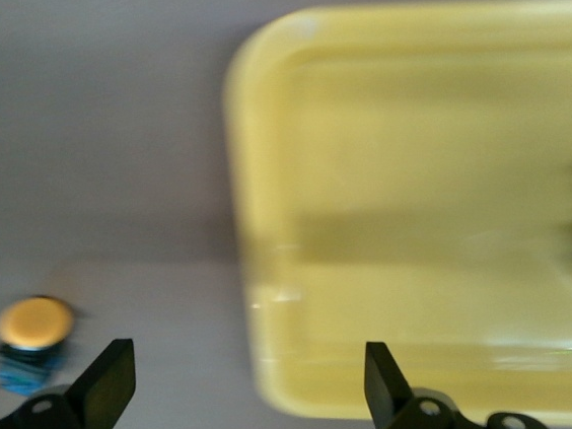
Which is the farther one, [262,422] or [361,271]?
[262,422]

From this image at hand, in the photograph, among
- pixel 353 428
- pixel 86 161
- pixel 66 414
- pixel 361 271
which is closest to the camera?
pixel 66 414

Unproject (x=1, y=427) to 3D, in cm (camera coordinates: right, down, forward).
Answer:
(-7.6, 5.7, 10.4)

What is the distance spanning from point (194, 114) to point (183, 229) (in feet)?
0.248

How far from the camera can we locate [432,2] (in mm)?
180

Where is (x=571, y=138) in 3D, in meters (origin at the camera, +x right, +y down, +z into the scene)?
(0.150, -0.040, 0.205)

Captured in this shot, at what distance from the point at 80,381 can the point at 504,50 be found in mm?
218

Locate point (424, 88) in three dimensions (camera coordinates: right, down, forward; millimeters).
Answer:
(70, -63, 197)

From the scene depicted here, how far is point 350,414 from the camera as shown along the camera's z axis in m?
0.280

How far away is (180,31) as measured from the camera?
19.2 centimetres

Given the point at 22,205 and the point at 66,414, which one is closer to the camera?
the point at 66,414

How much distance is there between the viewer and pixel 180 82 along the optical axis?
0.204 metres

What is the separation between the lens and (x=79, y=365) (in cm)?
31.9

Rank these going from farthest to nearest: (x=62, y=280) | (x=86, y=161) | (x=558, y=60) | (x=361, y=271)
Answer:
(x=62, y=280), (x=361, y=271), (x=86, y=161), (x=558, y=60)

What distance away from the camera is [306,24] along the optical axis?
0.538 ft

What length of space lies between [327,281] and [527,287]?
0.423ft

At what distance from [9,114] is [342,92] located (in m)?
0.186

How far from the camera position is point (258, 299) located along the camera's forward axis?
236 millimetres

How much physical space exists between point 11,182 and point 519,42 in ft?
0.930

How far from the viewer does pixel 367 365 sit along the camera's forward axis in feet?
0.473

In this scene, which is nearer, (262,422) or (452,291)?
(452,291)

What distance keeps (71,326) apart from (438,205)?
0.910 feet

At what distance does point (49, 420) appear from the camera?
0.100 metres
